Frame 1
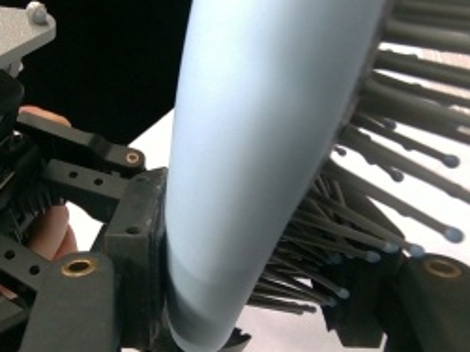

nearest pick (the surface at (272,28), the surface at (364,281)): surface at (272,28)
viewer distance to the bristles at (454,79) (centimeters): 6.2
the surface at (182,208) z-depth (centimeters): 6.7
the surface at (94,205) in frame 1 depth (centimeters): 15.2
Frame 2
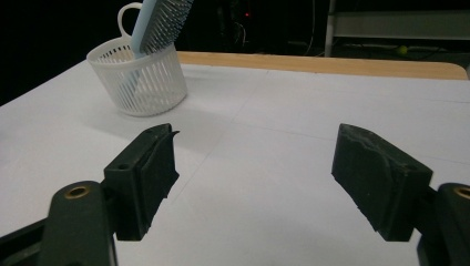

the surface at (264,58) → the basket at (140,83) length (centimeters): 27.7
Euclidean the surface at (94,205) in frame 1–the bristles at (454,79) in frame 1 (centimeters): 12.7
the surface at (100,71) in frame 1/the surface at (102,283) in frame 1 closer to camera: surface at (102,283) in frame 1
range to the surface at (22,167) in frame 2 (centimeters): 33.1
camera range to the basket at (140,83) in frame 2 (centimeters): 33.1
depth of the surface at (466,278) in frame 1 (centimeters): 7.4
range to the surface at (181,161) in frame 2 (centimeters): 28.7
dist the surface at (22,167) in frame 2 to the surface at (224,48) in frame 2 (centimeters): 175.5
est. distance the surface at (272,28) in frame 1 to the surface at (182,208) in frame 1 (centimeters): 3.2
